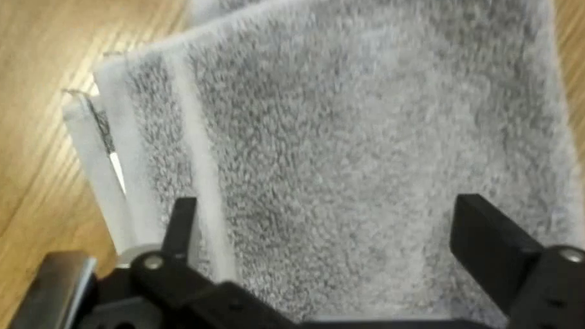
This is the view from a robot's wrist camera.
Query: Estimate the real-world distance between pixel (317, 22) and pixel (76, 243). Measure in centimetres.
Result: 14.1
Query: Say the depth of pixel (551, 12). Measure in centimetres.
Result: 18.7
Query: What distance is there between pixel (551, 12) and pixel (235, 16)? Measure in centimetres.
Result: 12.0
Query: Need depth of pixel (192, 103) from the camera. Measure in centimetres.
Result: 19.1
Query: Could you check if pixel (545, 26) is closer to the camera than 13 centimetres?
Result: No
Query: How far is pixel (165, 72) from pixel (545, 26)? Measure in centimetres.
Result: 14.7
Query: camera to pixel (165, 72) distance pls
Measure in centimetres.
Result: 19.0
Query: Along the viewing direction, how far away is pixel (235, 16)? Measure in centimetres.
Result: 18.6
